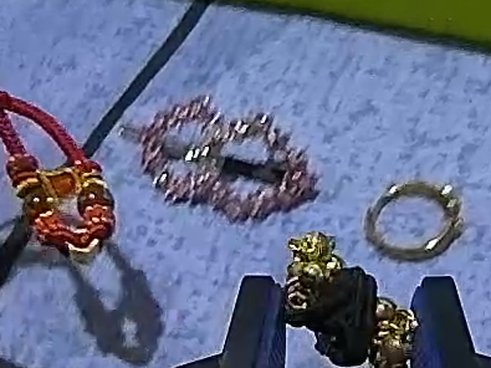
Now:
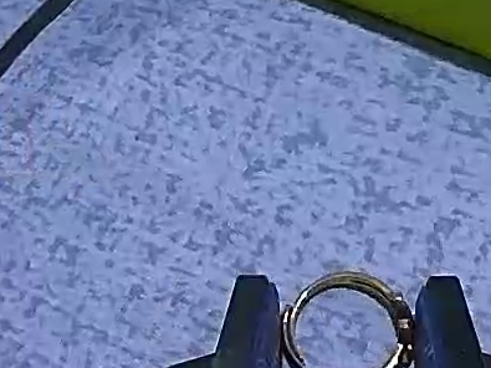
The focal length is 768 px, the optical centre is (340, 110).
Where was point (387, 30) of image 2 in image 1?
[411, 36]
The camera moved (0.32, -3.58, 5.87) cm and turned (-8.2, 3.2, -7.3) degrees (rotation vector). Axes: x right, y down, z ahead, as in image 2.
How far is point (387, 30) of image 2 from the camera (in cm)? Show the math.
Same point in image 1: (411, 36)
Lens distortion: small
Corrected for the turn = (411, 36) rotated by (8.2, -3.2, 7.3) degrees = (385, -69)
Shift in y = -69 − 30 = -99 px
Pixels from centre = -69 − 110 = -179 px
Depth = (focal length × move down − pixels from centre × move ahead) ÷ shift = (768 × (-3.58) − (-179) × 5.87) ÷ (-99) = (-2749.44 − (-1050.73)) ÷ (-99) = -1698.71 ÷ (-99) = 17.2 cm
